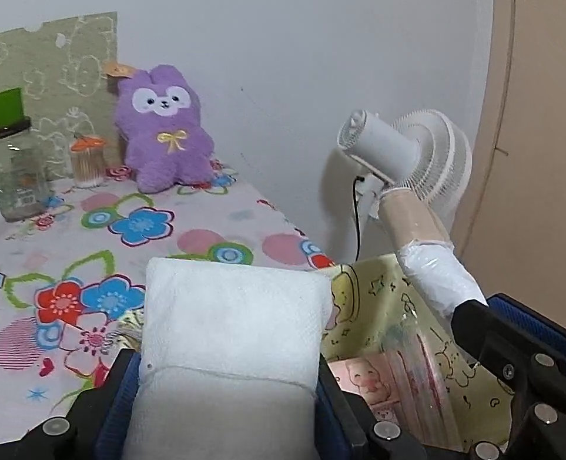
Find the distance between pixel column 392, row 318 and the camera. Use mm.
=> 248 mm
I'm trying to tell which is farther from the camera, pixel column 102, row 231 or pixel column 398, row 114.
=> Pixel column 398, row 114
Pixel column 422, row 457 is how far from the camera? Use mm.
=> 66 mm
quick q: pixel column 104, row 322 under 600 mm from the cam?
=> Yep
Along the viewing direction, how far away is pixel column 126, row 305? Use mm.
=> 303 mm
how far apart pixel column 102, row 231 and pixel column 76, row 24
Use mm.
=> 359 mm
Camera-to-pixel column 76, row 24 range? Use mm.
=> 446 mm
